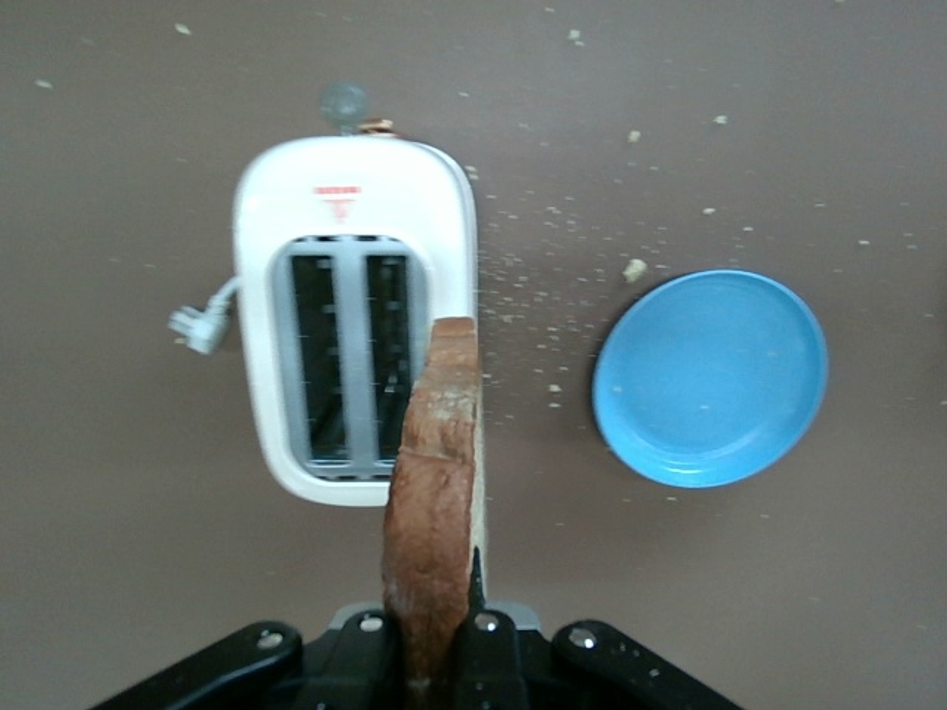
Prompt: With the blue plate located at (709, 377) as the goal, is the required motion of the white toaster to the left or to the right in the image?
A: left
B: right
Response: B

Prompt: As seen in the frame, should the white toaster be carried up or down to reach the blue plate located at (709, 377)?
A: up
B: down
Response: B

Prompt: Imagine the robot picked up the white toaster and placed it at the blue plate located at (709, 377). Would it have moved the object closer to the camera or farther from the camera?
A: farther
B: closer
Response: A

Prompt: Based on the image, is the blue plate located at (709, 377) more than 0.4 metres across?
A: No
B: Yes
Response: A

